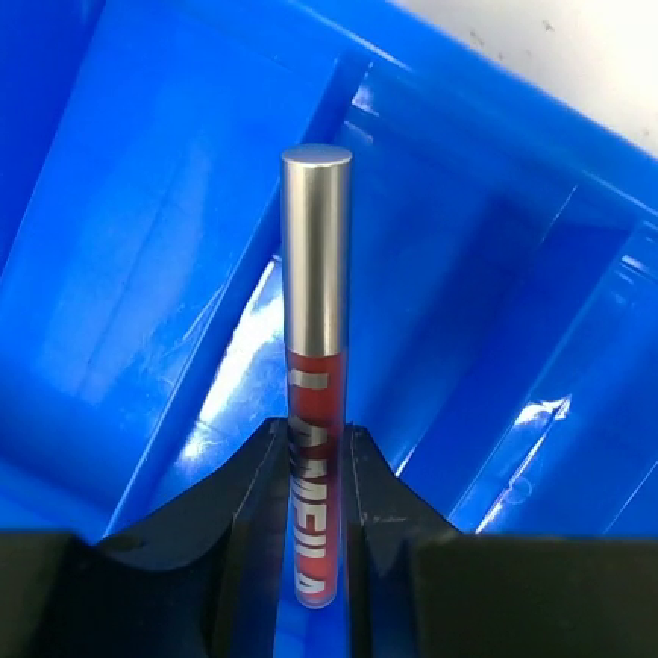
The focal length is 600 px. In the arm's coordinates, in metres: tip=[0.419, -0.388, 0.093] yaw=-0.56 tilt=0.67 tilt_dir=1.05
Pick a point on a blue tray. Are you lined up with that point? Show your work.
Blue tray: at (587, 341)
Where the gripper would land, going straight down: (312, 436)
Gap right in the image ≈ 0.091 m
Gap up in the image ≈ 0.015 m
Image right, in the arm's axes = (cos(yaw), sin(yaw)) = (cos(-0.56), sin(-0.56)) = (0.847, -0.531)
Image up, in the arm's axes = (-sin(yaw), cos(yaw)) = (0.531, 0.847)
Move = gap right × image right + gap up × image up = 0.091 × (0.847, -0.531) + 0.015 × (0.531, 0.847) = (0.085, -0.036) m
Goal = tip + move = (0.419, -0.388) + (0.085, -0.036) = (0.504, -0.424) m
Length of the move = √(0.085² + (-0.036)²) = 0.092 m
Lined up (within 0.02 m)? 0.092 ≥ 0.02, so no
